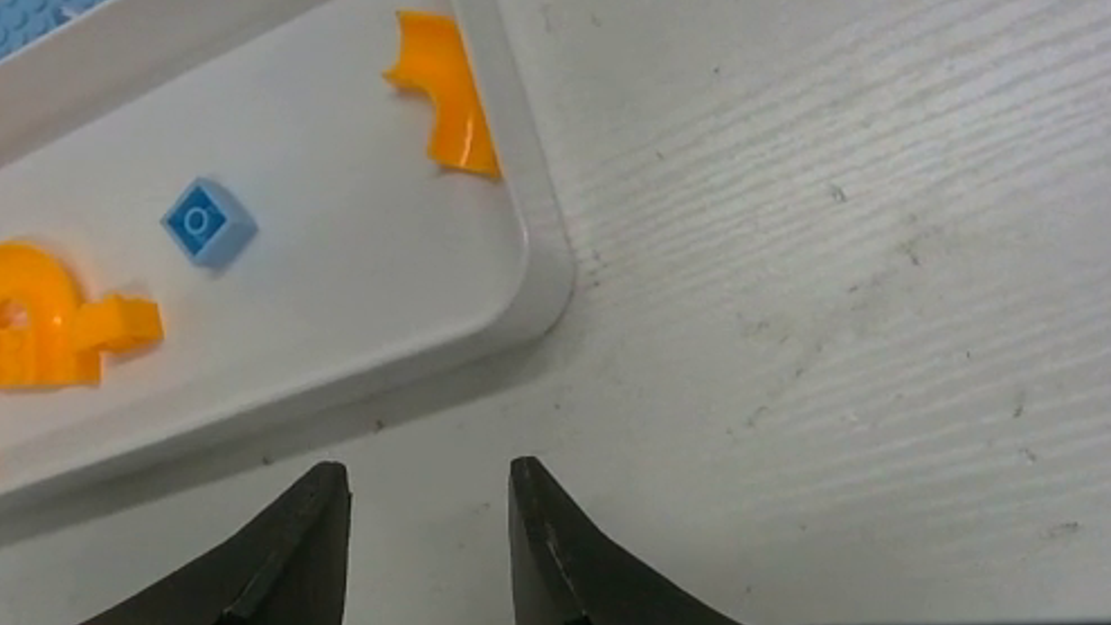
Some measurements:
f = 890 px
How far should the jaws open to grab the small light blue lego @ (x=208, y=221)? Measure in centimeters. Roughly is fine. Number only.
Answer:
2
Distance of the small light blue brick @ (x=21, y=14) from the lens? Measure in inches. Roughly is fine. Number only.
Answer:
10
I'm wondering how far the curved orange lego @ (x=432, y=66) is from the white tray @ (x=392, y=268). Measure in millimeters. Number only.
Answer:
47
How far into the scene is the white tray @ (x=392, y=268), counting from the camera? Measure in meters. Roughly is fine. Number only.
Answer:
0.21
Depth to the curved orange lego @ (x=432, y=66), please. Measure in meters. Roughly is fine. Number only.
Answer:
0.20
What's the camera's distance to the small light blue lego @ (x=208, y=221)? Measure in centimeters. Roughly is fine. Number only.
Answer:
22
